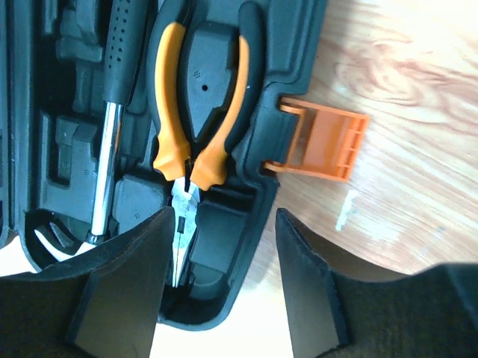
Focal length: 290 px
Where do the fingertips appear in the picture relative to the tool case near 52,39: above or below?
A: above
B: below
B: below
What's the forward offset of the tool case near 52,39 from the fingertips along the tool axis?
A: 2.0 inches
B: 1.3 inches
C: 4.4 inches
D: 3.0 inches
D: 3.0 inches
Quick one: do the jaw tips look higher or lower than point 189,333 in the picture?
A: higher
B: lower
A: higher
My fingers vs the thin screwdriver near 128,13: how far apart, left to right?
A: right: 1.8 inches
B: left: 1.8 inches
B: left: 1.8 inches
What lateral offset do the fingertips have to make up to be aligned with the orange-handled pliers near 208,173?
left: 0.3 inches
